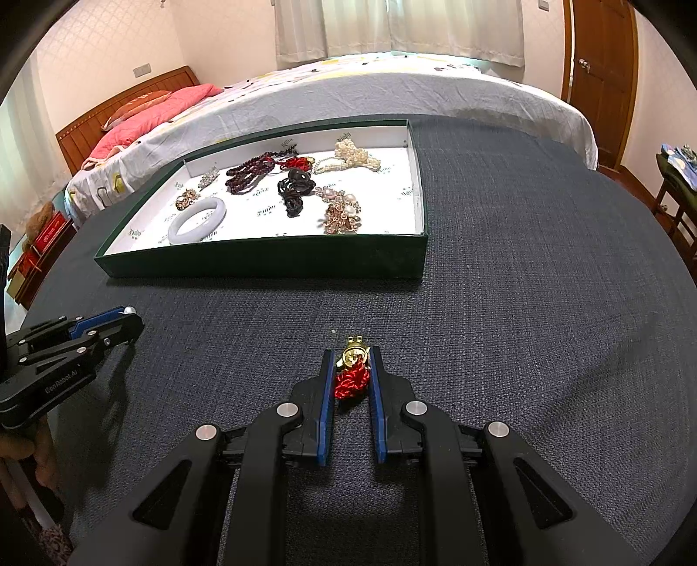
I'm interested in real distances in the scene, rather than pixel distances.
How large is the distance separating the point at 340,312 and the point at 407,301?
3.8 cm

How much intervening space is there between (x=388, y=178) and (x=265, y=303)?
159 mm

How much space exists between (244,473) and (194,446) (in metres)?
0.019

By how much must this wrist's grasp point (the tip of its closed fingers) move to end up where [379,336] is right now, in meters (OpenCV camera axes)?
(0.013, -0.013, 0.008)

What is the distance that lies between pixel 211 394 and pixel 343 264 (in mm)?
106

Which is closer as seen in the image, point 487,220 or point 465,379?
point 465,379

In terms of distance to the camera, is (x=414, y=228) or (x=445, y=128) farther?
(x=445, y=128)

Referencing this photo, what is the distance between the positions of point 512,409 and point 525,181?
0.241m

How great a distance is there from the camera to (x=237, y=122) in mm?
478

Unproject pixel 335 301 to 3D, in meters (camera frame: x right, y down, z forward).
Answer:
(-0.010, 0.006, 0.154)

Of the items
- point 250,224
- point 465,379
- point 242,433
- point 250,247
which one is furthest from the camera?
point 250,224

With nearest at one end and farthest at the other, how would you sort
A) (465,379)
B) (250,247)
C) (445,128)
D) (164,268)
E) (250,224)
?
1. (465,379)
2. (250,247)
3. (164,268)
4. (250,224)
5. (445,128)

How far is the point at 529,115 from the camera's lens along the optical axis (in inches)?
13.53

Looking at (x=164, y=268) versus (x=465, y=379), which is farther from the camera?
(x=164, y=268)

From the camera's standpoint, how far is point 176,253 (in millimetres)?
160

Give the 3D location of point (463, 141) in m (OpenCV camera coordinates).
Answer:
(0.156, -0.211, 0.308)

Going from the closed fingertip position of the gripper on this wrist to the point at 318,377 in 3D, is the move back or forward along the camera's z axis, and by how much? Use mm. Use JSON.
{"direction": "back", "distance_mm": 36}

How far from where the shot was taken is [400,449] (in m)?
0.062

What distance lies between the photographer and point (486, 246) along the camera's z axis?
0.167 meters

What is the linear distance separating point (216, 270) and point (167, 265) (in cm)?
5.0

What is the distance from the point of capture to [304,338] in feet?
0.464

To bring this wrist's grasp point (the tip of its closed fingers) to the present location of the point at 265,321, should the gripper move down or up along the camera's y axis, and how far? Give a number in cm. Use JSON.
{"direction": "up", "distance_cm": 1.9}

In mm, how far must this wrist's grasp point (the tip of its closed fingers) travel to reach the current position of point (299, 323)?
41

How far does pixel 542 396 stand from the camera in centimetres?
10.0

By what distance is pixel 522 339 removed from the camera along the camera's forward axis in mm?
121

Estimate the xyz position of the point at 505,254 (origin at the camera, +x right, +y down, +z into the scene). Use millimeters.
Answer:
(105, -25, 160)

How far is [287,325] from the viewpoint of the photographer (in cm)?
14.8
